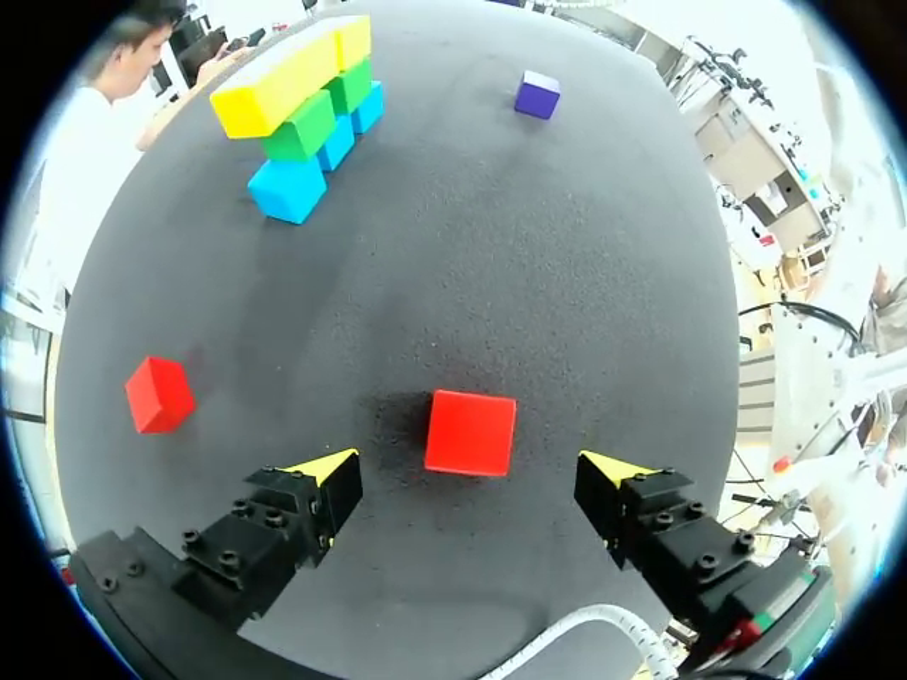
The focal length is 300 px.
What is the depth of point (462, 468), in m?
0.10
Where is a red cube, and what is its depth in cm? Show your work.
Position in the image: (471, 432)
Edge pixels: (429, 429), (513, 439)
Size in pixels = sqrt((513 - 429)**2 + (439 - 429)**2) = 85 px
Physical size ~ 3.1 cm
Depth = focal length * physical size / size in pixels = 300 * 3.1 / 85 = 10.9 cm
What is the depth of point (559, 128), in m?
0.19
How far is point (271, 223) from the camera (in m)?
0.14
